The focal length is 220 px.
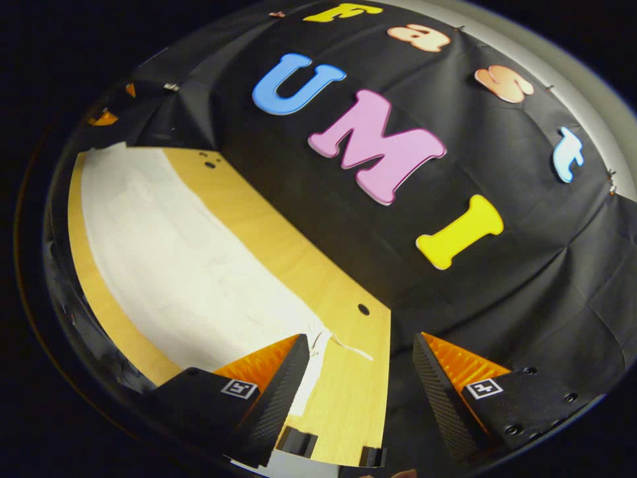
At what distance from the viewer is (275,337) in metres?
0.40

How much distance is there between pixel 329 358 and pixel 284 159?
2.271 ft

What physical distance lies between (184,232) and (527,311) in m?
1.18

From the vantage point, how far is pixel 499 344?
502 mm

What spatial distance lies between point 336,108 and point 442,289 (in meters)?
0.82

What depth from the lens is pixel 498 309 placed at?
58.6 cm

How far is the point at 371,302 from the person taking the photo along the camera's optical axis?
0.79 metres

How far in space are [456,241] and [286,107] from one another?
768mm

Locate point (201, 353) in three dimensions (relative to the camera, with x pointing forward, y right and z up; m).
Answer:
(0.270, -0.211, -0.210)

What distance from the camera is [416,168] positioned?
1.808 feet

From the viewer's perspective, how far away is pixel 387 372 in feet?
1.62

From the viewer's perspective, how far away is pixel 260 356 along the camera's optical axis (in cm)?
10.9

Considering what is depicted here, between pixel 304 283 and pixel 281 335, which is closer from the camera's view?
pixel 281 335

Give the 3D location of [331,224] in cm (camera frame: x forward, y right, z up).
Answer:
(73.0, 4.4, 5.8)

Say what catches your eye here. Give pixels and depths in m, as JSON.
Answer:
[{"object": "thin drawstring", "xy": [342, 347], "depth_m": 0.500}, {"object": "trousers", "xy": [188, 265], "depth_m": 0.397}]

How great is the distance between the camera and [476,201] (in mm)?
518

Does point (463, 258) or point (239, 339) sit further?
point (463, 258)

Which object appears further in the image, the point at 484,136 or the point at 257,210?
the point at 257,210
